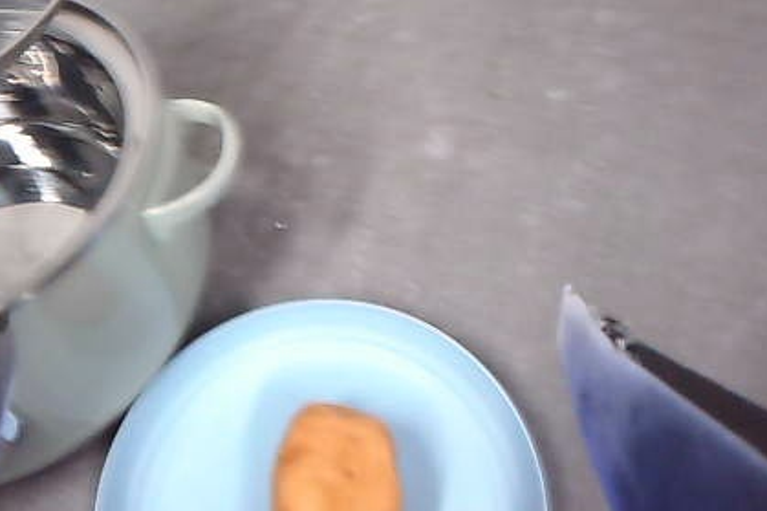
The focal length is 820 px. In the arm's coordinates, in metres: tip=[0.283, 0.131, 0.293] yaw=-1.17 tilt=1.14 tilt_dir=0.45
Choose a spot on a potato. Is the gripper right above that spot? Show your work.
Potato: at (337, 486)
Going straight down, the gripper lands: below the image
Error right in the image ≈ -0.001 m
Error up in the image ≈ 0.068 m
Image right, in the arm's axes = (cos(yaw), sin(yaw)) = (cos(-1.17), sin(-1.17)) = (0.390, -0.921)
Image up, in the arm's axes = (-sin(yaw), cos(yaw)) = (0.921, 0.390)
Move = error right * image right + error up * image up = -0.001 * (0.390, -0.921) + 0.068 * (0.921, 0.390) = (0.062, 0.027) m
Target = tip + move = (0.283, 0.131) + (0.062, 0.027) = (0.345, 0.158) m
Distance to move = sqrt(0.062^2 + 0.027^2) = 0.068 m
Lined up (within 0.02 m)? 0.068 >= 0.02, so no
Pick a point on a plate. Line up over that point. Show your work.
Plate: at (425, 414)
Going straight down, the gripper lands: below the image
Error right in the image ≈ 0.042 m
Error up in the image ≈ 0.122 m
Image right, in the arm's axes = (cos(yaw), sin(yaw)) = (cos(-1.17), sin(-1.17)) = (0.390, -0.921)
Image up, in the arm's axes = (-sin(yaw), cos(yaw)) = (0.921, 0.390)
Move = error right * image right + error up * image up = 0.042 * (0.390, -0.921) + 0.122 * (0.921, 0.390) = (0.129, 0.009) m
Target = tip + move = (0.283, 0.131) + (0.129, 0.009) = (0.412, 0.140) m
Distance to move = sqrt(0.129^2 + 0.009^2) = 0.129 m
Lined up before moving (within 0.02 m)? 0.129 >= 0.02, so no
